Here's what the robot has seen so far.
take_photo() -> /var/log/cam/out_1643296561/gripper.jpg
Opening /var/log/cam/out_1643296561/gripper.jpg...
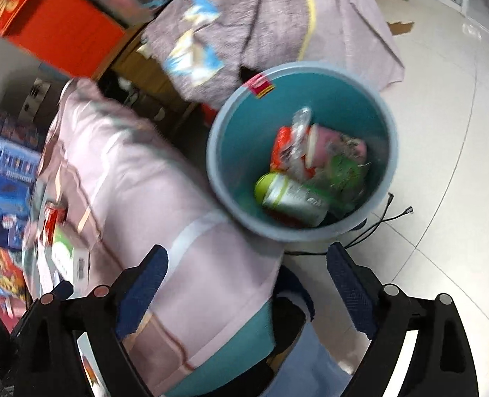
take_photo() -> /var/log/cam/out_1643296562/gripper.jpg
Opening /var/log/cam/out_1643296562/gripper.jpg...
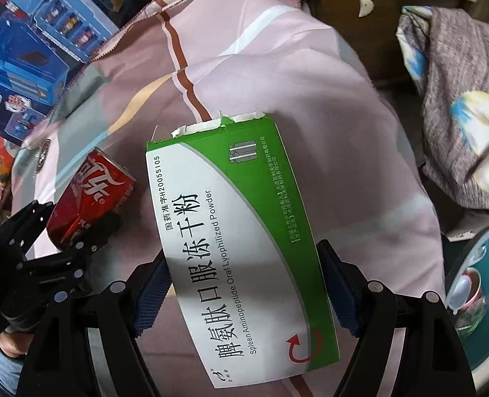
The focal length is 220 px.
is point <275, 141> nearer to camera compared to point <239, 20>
yes
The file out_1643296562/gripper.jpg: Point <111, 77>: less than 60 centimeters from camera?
yes
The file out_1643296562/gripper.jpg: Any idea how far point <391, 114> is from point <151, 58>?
The distance is about 27.9 centimeters.
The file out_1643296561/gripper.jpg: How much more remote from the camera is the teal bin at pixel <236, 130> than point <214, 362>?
My estimate is 15.2 centimeters.
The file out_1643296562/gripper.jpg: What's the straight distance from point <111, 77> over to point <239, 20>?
About 22.1 centimeters, straight-line.
